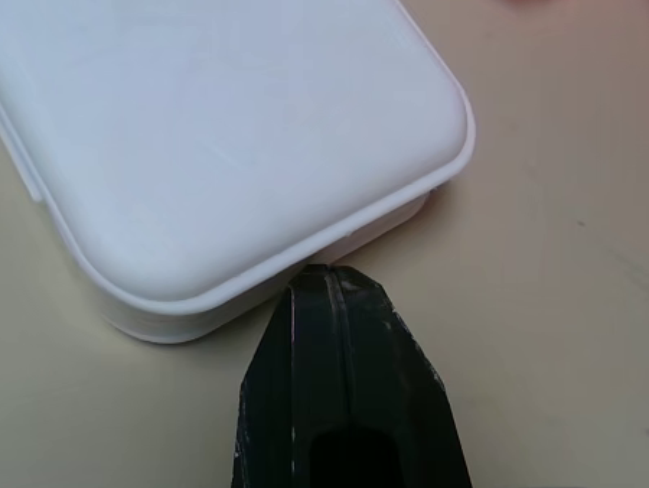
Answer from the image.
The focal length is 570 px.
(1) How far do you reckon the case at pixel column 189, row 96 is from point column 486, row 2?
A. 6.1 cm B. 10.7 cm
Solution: B
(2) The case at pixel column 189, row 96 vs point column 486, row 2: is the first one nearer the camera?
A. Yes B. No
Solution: A
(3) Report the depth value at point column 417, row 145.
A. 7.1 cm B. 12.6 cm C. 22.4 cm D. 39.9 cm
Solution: B
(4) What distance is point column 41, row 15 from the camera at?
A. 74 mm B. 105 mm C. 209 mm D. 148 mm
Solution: B
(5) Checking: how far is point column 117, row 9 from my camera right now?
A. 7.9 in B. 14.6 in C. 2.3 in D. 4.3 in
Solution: D
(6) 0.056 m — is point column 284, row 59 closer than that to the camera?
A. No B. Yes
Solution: A
